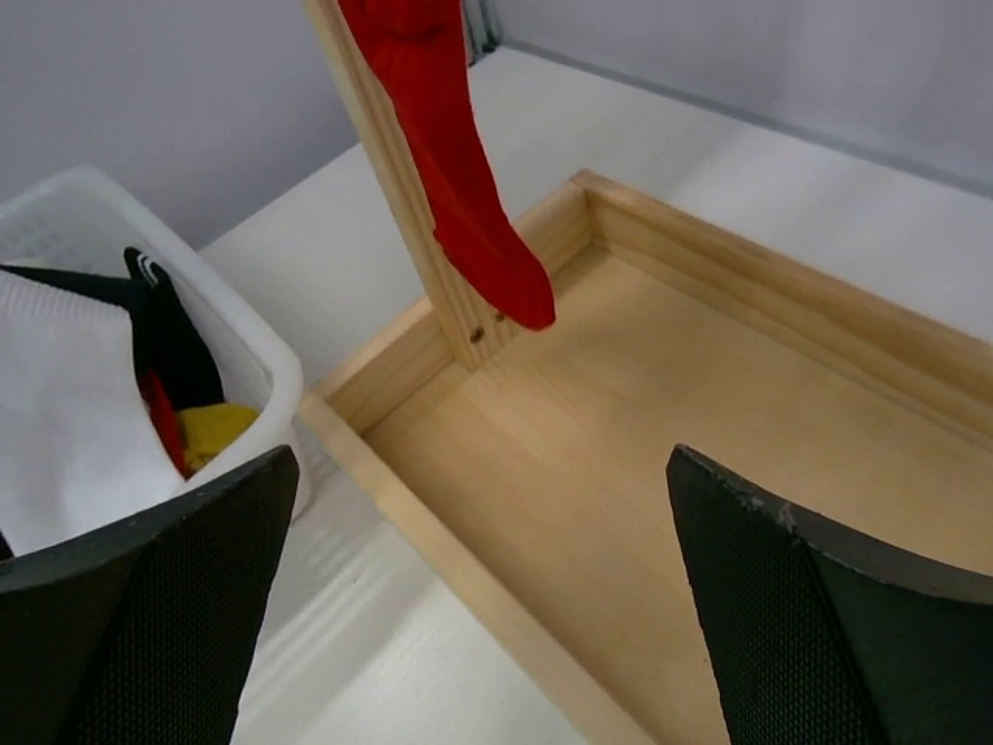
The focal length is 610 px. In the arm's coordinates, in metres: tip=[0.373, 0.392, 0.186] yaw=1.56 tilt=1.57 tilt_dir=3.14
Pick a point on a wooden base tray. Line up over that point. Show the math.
Wooden base tray: pixel (515, 466)
Going straight down, the gripper lands at: (559, 649)
Gap right in the image: about -0.018 m
Gap up in the image: about 0.094 m
Image right, in the arm's axes = (cos(yaw), sin(yaw)) = (cos(1.56), sin(1.56)) = (0.011, 1.000)
Image up, in the arm's axes = (-sin(yaw), cos(yaw)) = (-1.000, 0.011)
Move = gap right * image right + gap up * image up = -0.018 * (0.011, 1.000) + 0.094 * (-1.000, 0.011) = (-0.094, -0.017) m
New position = tip + move = (0.373, 0.392) + (-0.094, -0.017) = (0.279, 0.375) m
Length of the move = sqrt((-0.094)^2 + (-0.017)^2) = 0.096 m
Lined up before moving (within 0.02 m)? 0.096 >= 0.02, so no
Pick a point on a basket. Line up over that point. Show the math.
Basket: pixel (78, 221)
Going straight down, the gripper lands at: (559, 649)
Gap right in the image: about -0.327 m
Gap up in the image: about 0.292 m
Image right, in the arm's axes = (cos(yaw), sin(yaw)) = (cos(1.56), sin(1.56)) = (0.011, 1.000)
Image up, in the arm's axes = (-sin(yaw), cos(yaw)) = (-1.000, 0.011)
Move = gap right * image right + gap up * image up = -0.327 * (0.011, 1.000) + 0.292 * (-1.000, 0.011) = (-0.296, -0.324) m
New position = tip + move = (0.373, 0.392) + (-0.296, -0.324) = (0.077, 0.068) m
Length of the move = sqrt((-0.296)^2 + (-0.324)^2) = 0.439 m
Lined up before moving (within 0.02 m)? 0.439 >= 0.02, so no
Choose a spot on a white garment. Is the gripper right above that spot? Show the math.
White garment: pixel (84, 458)
Going straight down, the gripper lands at: (559, 649)
Gap right in the image: about -0.213 m
Gap up in the image: about 0.074 m
Image right, in the arm's axes = (cos(yaw), sin(yaw)) = (cos(1.56), sin(1.56)) = (0.011, 1.000)
Image up, in the arm's axes = (-sin(yaw), cos(yaw)) = (-1.000, 0.011)
Move = gap right * image right + gap up * image up = -0.213 * (0.011, 1.000) + 0.074 * (-1.000, 0.011) = (-0.076, -0.212) m
New position = tip + move = (0.373, 0.392) + (-0.076, -0.212) = (0.297, 0.180) m
Length of the move = sqrt((-0.076)^2 + (-0.212)^2) = 0.225 m
Lined up (within 0.02 m)? 0.225 >= 0.02, so no
